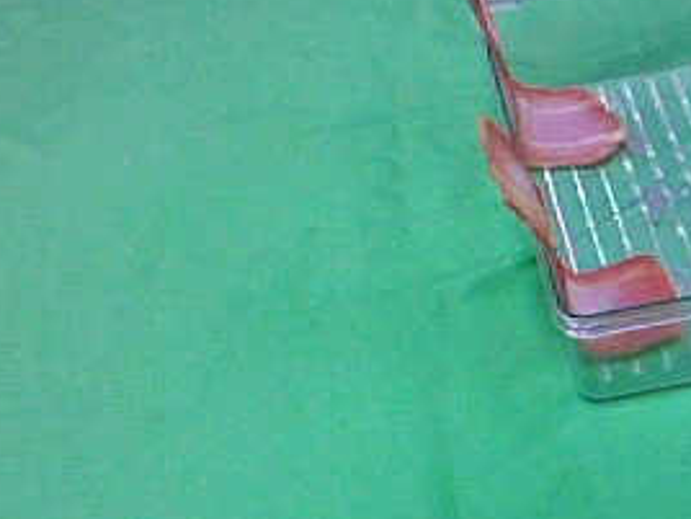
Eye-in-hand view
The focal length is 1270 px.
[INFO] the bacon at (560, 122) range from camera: 53.5 cm
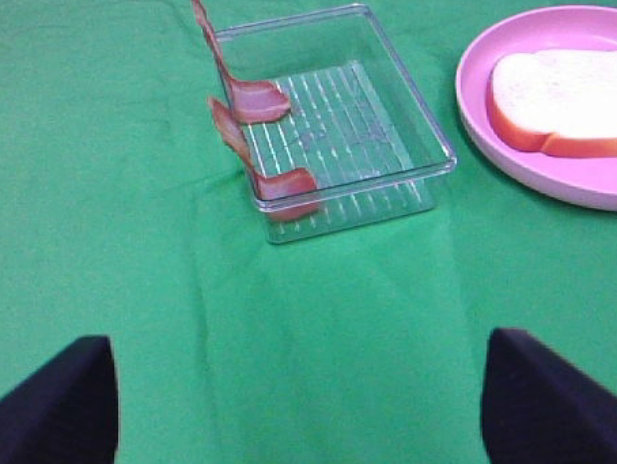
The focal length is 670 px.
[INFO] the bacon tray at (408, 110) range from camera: 49.0 cm
